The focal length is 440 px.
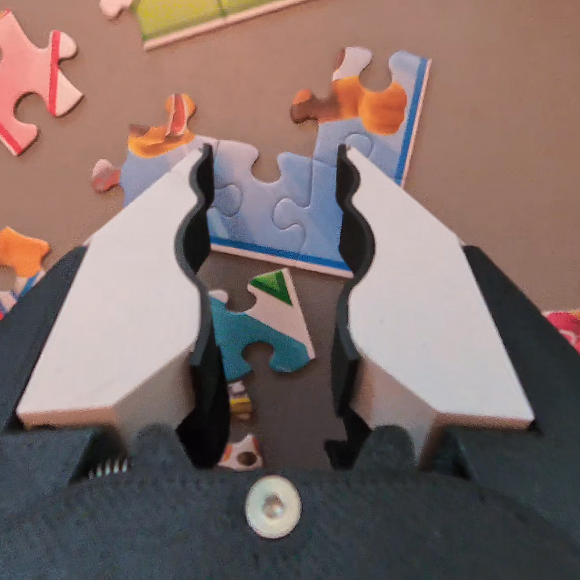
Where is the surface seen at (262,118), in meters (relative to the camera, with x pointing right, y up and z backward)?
(-0.010, 0.062, -0.148)

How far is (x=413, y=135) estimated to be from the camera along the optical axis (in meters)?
0.150

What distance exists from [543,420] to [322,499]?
0.034m

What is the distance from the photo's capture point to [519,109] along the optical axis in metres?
0.148

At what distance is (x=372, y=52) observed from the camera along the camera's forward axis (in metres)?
0.142

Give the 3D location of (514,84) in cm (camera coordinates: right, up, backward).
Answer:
(7.9, 7.3, -14.6)

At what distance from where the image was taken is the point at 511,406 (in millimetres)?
69

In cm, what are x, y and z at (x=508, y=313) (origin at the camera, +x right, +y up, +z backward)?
(3.8, -0.3, -8.1)

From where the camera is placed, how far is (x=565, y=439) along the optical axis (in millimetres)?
66

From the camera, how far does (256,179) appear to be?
0.154 meters

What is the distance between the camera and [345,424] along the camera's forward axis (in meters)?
0.177

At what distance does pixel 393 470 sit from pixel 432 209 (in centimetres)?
11.5

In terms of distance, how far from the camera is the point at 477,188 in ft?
0.510

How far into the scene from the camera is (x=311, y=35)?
0.140 m
